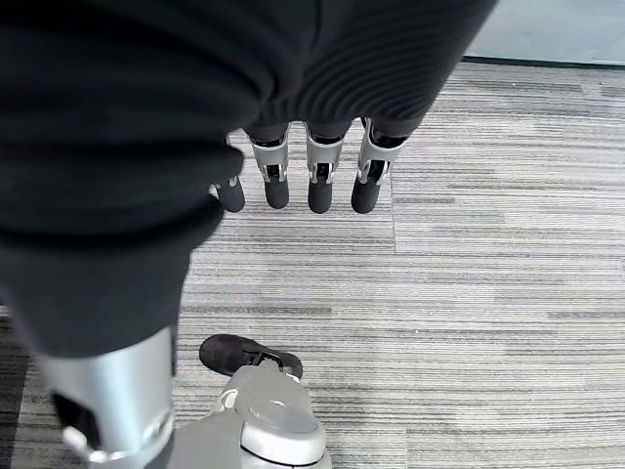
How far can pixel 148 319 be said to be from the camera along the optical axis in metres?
0.07

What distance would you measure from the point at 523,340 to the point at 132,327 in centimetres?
68.2

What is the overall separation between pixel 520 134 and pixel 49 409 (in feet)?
3.51

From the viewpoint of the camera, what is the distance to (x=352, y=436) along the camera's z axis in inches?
20.81

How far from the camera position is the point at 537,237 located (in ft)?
2.00

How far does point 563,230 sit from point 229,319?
67.8 cm

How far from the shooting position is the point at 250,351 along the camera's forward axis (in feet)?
1.75

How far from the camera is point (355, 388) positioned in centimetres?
54.5

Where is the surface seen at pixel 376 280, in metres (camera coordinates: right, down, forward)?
(0.150, 0.059, 0.587)

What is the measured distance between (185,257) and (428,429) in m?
0.60

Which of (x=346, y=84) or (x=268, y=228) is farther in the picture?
(x=268, y=228)

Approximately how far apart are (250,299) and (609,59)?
0.90 metres

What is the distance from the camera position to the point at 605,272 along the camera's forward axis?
594 mm

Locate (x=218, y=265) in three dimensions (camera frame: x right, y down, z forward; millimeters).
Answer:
(-156, 30, 606)

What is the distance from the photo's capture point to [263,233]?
615 millimetres

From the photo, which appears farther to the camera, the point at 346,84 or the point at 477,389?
the point at 477,389

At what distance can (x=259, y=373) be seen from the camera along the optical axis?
1.145 feet

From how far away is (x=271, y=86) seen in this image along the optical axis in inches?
2.61

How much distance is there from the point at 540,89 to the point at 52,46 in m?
0.94

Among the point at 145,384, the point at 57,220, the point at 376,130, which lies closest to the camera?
the point at 57,220

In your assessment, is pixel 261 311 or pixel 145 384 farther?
pixel 261 311

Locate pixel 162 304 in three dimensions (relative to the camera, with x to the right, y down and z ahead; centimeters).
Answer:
(-3.2, 1.3, 7.3)

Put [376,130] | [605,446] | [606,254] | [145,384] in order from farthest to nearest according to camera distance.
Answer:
[606,254] > [605,446] > [376,130] > [145,384]
